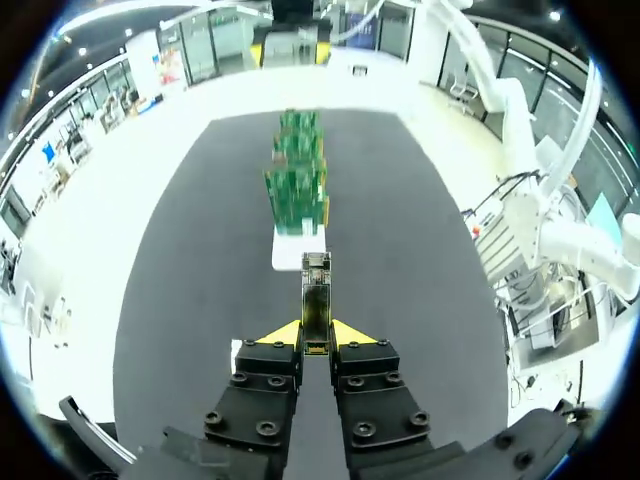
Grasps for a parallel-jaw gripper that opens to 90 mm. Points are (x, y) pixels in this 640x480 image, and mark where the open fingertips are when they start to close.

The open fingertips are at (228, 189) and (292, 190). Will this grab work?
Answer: No

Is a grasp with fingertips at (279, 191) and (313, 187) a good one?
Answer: No

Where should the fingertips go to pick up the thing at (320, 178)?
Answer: [[264, 184], [331, 186]]

